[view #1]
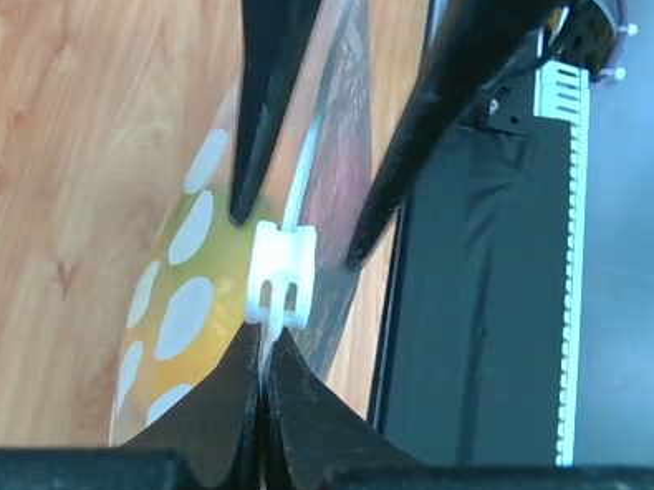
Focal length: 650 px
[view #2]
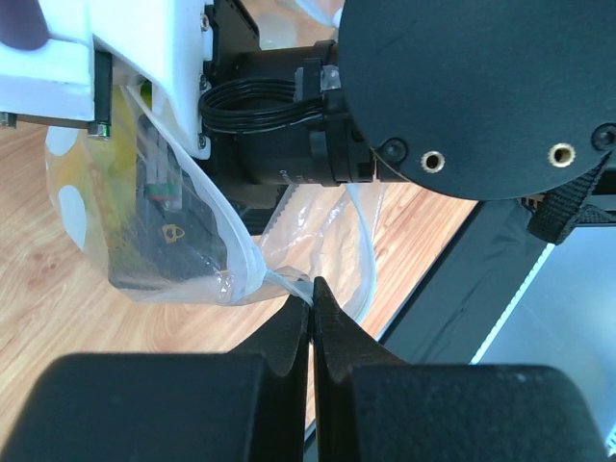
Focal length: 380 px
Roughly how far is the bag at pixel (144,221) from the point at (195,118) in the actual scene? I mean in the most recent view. approximately 4.0 cm
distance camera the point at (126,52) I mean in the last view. approximately 8.5 cm
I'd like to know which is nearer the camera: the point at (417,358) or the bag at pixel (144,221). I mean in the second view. the bag at pixel (144,221)
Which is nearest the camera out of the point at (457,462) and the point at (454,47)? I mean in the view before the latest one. the point at (454,47)
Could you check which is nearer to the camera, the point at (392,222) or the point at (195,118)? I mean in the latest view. the point at (195,118)
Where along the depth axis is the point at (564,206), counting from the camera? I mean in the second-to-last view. approximately 47.8 cm
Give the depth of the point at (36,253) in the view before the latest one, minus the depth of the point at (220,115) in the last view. 25.3 cm
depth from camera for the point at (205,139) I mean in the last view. approximately 13.3 cm
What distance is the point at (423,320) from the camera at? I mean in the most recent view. approximately 40.4 cm
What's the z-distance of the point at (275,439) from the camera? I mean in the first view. approximately 8.5 cm
